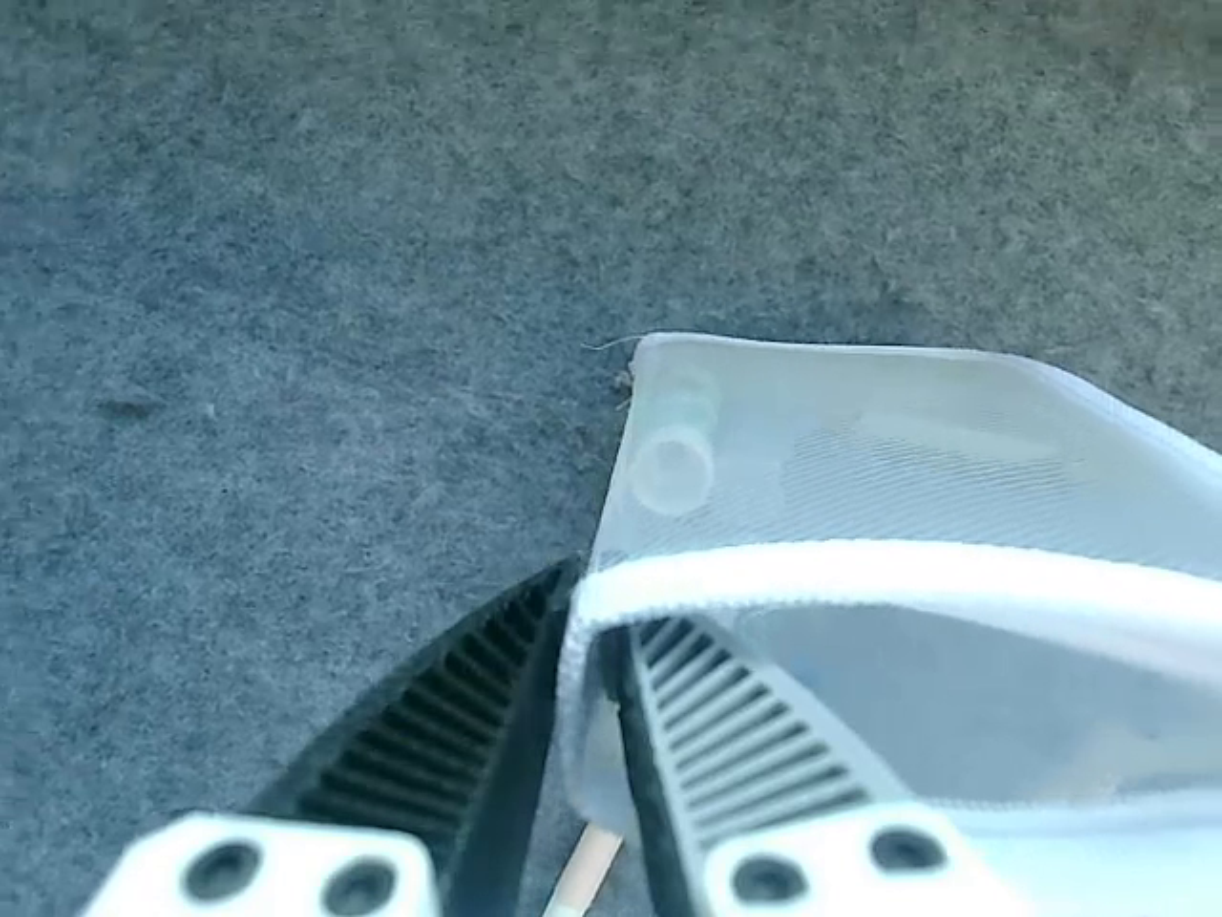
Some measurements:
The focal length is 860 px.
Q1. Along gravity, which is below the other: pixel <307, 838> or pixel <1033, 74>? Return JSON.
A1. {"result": "pixel <1033, 74>"}

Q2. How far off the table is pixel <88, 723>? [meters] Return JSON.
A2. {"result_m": 0.000}

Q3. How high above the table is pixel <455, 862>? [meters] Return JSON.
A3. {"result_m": 0.210}

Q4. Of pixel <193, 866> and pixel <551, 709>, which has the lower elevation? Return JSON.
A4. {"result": "pixel <551, 709>"}

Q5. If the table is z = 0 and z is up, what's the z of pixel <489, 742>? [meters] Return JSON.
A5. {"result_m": 0.193}

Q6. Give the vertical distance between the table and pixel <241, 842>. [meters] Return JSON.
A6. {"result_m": 0.216}

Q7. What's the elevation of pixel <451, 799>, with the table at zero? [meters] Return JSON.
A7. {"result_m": 0.202}

